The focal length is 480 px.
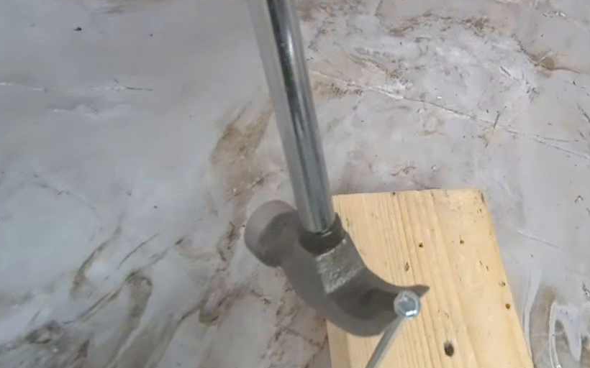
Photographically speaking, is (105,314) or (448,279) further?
(105,314)

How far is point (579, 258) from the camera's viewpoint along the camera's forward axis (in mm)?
260

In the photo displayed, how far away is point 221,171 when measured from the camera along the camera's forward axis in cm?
27.4

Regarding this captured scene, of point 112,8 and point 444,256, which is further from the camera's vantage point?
point 112,8

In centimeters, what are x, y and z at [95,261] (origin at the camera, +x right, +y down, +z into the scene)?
(-8.2, 3.1, 24.9)

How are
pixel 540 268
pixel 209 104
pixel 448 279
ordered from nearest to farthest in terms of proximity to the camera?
pixel 448 279, pixel 540 268, pixel 209 104

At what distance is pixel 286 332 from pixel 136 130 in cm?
12.6

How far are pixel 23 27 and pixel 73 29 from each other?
0.022 metres

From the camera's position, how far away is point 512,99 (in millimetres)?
314

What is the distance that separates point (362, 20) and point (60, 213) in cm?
20.5

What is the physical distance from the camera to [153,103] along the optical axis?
0.291 m

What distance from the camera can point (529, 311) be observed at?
0.801 ft

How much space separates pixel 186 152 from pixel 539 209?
204 millimetres

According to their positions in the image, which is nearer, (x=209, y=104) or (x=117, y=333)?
(x=117, y=333)

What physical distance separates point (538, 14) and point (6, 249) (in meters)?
0.369

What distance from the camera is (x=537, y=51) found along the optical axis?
0.339 metres

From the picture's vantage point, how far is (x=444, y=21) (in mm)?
343

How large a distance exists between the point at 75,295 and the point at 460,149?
8.14 inches

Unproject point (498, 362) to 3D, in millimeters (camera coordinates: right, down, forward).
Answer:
(86, 72, 193)

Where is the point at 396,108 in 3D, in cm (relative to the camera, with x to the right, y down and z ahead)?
(6.5, -4.4, 30.2)

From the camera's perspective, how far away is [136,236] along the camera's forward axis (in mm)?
255

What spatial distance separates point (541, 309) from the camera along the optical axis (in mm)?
245

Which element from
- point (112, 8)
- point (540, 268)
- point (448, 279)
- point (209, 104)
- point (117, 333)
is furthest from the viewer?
point (112, 8)
